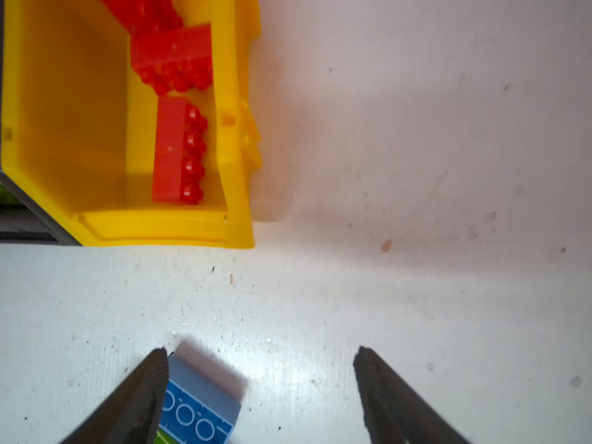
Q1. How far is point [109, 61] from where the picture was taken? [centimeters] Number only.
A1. 16.1

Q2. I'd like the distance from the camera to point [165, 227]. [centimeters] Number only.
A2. 14.2

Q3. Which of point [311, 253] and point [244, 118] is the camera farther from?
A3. point [311, 253]

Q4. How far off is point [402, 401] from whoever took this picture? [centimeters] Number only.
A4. 7.2

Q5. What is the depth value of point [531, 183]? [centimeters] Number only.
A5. 17.6

